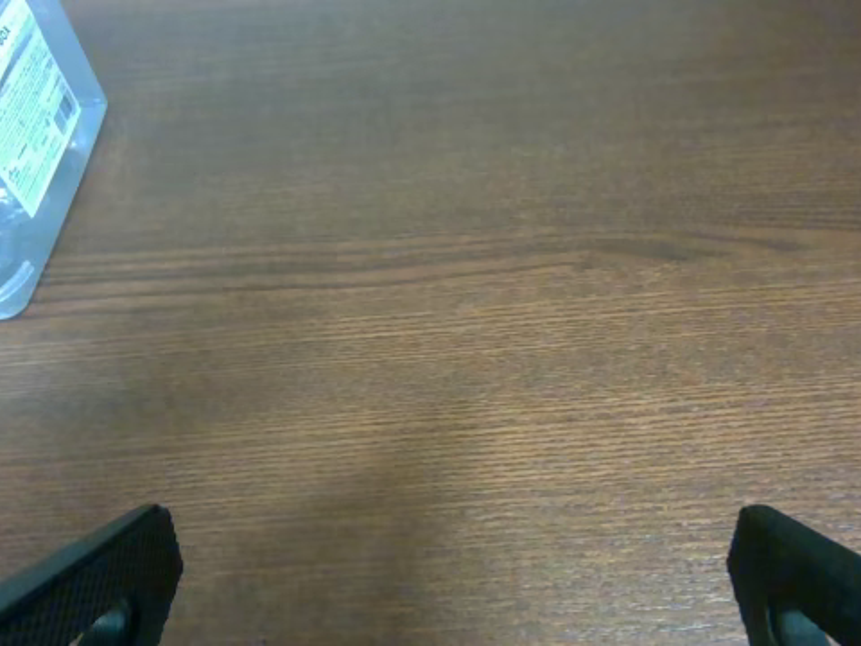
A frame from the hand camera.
The printed label is how far from the camera? (in centimetres) 23.8
What horizontal-and-vertical displacement aligns the gripper with the printed label? (in centimetres) 18.1 to the left, 5.8 up
